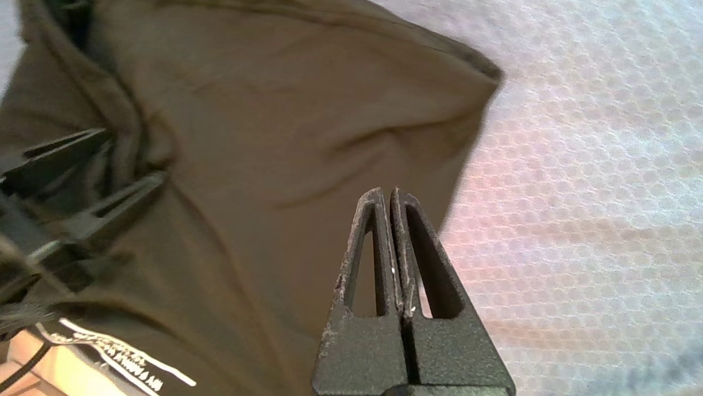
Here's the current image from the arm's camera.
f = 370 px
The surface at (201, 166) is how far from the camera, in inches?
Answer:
about 10.2 in
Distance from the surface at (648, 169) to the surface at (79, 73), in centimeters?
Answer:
about 37.9 cm
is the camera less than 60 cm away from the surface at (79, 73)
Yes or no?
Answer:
yes
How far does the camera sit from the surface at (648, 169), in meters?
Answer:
about 0.186 m
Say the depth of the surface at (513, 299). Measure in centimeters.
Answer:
about 20.7 cm
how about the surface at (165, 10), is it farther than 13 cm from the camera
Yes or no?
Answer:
yes
